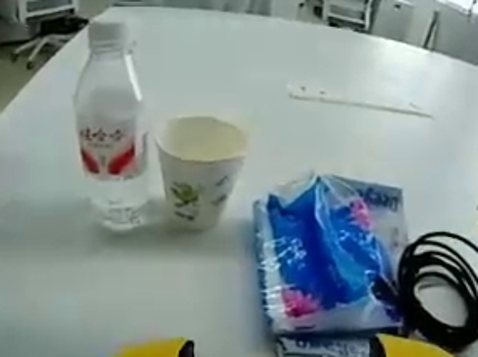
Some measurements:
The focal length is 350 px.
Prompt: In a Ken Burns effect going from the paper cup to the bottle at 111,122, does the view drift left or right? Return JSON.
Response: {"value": "left"}

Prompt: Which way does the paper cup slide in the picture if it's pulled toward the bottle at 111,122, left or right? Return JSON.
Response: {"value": "left"}

